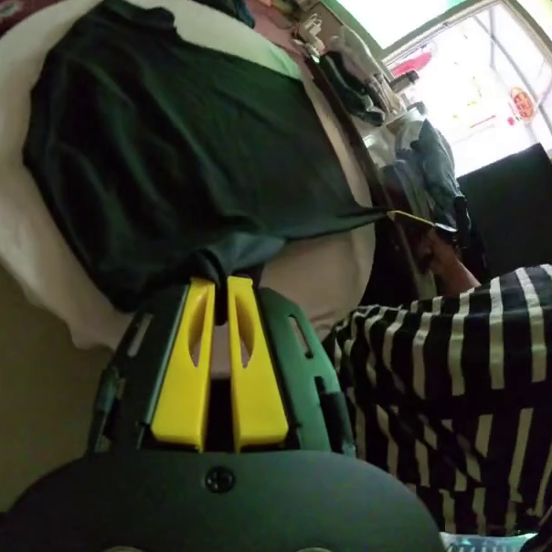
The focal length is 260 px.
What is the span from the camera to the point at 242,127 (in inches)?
18.55

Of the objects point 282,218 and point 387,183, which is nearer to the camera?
point 282,218

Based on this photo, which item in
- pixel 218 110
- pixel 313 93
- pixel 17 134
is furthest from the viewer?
pixel 313 93

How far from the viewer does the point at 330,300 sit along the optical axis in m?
0.534

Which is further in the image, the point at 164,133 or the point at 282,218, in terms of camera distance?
the point at 282,218

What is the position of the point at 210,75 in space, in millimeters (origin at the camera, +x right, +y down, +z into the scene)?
(-121, -446, 454)

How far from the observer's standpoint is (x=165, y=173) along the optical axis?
1.059 feet

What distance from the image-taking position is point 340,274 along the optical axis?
58.3 cm

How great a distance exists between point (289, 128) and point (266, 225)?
1.044 ft

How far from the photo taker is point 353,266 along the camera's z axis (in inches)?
24.90

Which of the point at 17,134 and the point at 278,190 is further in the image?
the point at 278,190

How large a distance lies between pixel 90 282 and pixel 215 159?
0.280 meters

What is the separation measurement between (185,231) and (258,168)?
0.216 m

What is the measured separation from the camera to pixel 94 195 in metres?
0.249

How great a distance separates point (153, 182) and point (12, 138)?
215 millimetres

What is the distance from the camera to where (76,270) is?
0.231 m

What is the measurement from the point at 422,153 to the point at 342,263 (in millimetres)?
501

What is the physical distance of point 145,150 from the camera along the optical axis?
307mm

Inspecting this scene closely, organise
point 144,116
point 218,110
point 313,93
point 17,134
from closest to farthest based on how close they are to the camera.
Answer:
point 17,134
point 144,116
point 218,110
point 313,93

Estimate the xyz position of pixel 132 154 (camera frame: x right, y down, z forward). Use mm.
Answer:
(-189, -170, 292)

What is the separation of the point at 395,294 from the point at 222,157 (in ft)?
2.346

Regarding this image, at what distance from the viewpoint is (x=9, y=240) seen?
17.8 centimetres

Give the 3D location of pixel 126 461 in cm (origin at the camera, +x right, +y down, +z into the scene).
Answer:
(-3.1, 4.2, 4.1)
